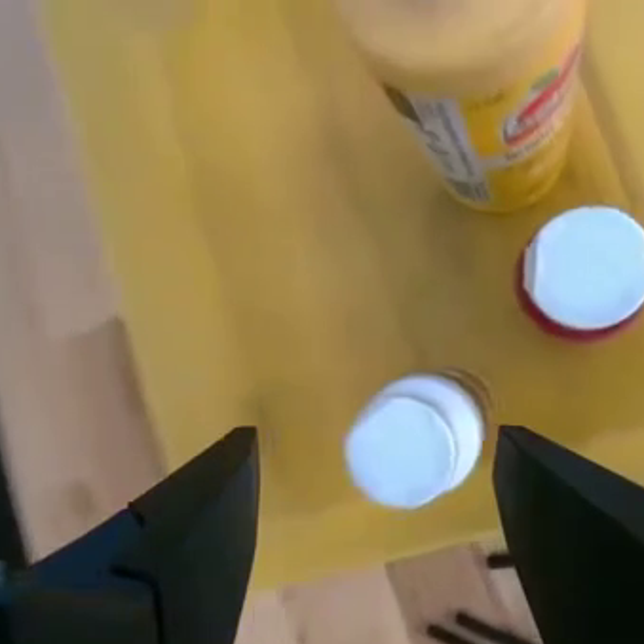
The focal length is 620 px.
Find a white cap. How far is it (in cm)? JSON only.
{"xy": [415, 439], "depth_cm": 15.0}
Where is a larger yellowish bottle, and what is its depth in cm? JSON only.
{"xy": [473, 59], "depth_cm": 11.2}
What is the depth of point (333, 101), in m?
0.26
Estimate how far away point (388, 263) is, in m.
0.26
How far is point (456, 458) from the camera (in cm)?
15.1
